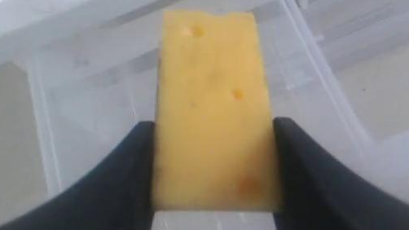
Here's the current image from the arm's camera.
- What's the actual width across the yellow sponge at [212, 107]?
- 0.033 metres
